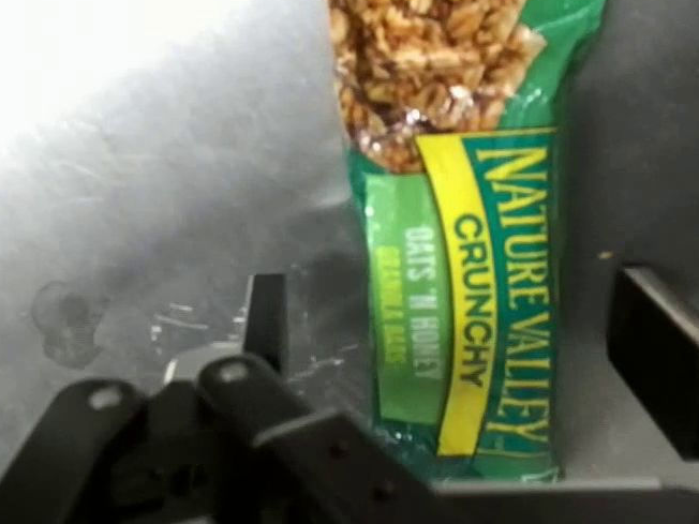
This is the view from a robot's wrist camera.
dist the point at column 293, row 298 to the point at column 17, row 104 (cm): 8.1
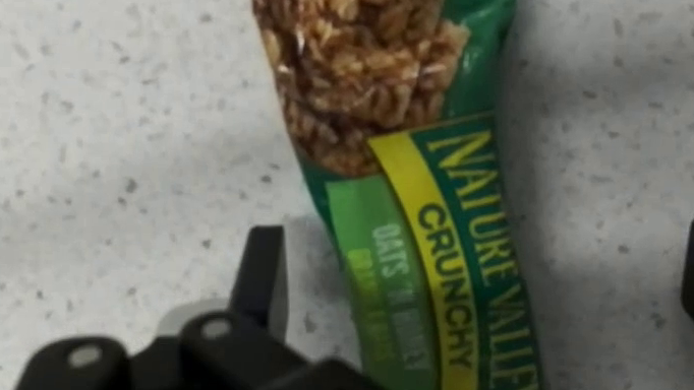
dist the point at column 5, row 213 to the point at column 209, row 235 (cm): 4.8
